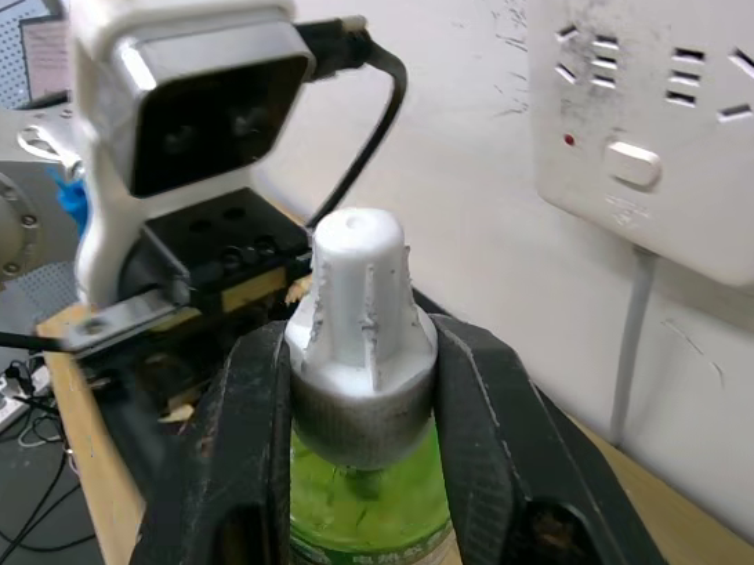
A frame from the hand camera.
If fog creeps into the image from the bottom edge, which of the white cap located at (359, 336) or the green bottle located at (372, 529) is swallowed first?
Answer:
The green bottle.
If the photo is rotated 90 degrees clockwise, which ends up farther right: the green bottle located at (372, 529) or the white cap located at (359, 336)?
Answer:
The white cap.
